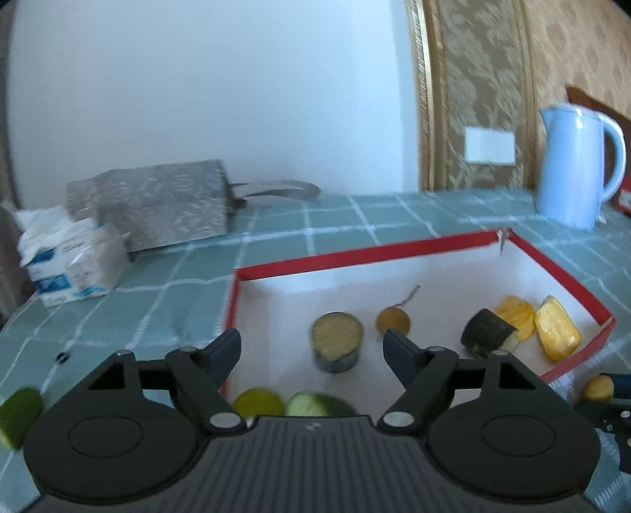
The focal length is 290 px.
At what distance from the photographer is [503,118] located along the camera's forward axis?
1.941 ft

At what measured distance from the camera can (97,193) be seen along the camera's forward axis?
369 millimetres

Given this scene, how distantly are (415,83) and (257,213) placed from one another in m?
0.457

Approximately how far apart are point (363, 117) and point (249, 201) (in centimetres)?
35.8

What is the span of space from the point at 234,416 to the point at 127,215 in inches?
17.35

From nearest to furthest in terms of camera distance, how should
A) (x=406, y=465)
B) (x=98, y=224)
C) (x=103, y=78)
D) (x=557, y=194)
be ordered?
(x=406, y=465), (x=98, y=224), (x=557, y=194), (x=103, y=78)

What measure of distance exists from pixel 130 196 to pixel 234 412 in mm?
441

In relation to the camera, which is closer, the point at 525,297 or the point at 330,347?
the point at 330,347

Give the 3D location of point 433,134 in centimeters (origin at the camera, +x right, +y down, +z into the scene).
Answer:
(27.6, -29.5, 59.4)

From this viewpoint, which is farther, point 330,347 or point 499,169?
point 499,169

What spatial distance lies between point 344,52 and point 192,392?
0.753 meters

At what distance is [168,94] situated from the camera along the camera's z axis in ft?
1.894

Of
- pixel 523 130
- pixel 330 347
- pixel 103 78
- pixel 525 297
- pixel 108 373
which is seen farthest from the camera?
pixel 523 130

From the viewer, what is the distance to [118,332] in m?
0.248

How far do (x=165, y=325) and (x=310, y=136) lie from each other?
56.8cm

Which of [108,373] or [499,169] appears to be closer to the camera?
[108,373]

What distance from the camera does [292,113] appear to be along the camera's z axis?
0.640 m

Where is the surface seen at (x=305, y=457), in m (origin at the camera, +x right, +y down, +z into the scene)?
(-0.001, 0.038, 0.049)

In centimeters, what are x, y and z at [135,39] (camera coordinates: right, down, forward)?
(-45.7, -57.6, 48.8)

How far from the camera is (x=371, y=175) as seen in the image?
725 millimetres

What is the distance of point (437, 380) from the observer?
77mm

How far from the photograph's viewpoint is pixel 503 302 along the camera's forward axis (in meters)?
0.221

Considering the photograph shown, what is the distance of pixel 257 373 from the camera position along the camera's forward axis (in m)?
0.202
